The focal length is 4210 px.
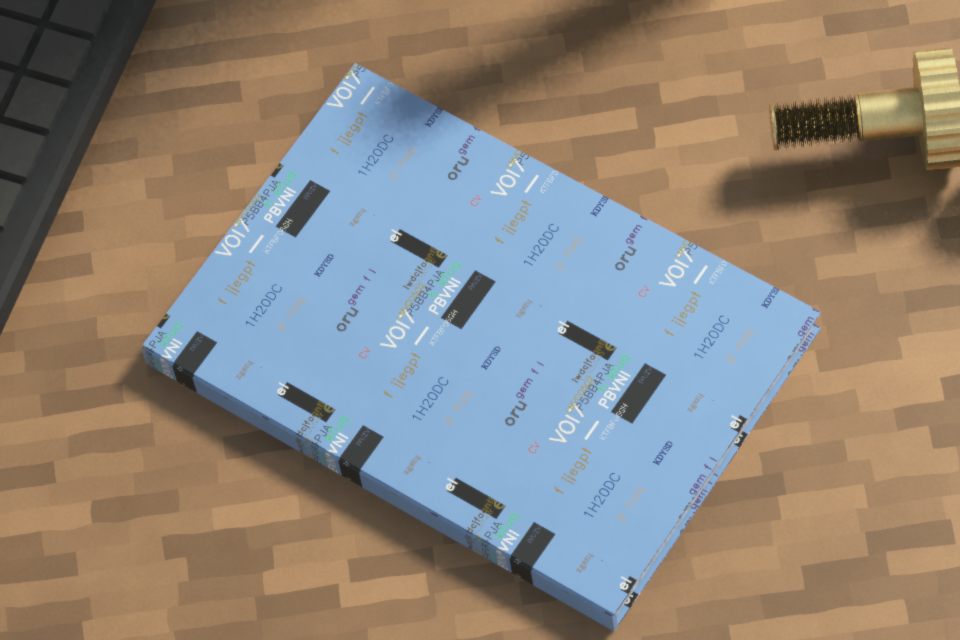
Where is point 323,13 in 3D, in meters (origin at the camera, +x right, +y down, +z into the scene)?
(-0.052, -0.102, 1.406)

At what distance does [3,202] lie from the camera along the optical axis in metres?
1.362

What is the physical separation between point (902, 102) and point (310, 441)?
0.217 meters

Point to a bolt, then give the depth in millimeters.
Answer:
(886,113), 1341 millimeters

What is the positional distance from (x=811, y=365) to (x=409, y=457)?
0.430 feet

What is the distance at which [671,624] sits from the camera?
4.248 ft

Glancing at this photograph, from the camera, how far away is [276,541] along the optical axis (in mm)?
1318

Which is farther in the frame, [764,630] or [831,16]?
[831,16]

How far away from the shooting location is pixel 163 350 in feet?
4.392

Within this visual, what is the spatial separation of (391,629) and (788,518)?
128 millimetres

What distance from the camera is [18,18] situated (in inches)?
55.02

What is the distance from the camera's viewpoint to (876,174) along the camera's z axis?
1.361 m

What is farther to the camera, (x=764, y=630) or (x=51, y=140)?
(x=51, y=140)

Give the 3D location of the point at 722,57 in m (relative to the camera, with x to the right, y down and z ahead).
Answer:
(0.080, -0.086, 1.386)

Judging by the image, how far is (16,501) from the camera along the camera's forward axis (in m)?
1.331

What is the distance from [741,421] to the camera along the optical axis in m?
1.311

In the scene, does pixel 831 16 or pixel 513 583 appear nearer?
pixel 513 583

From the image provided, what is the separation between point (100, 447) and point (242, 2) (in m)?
0.169
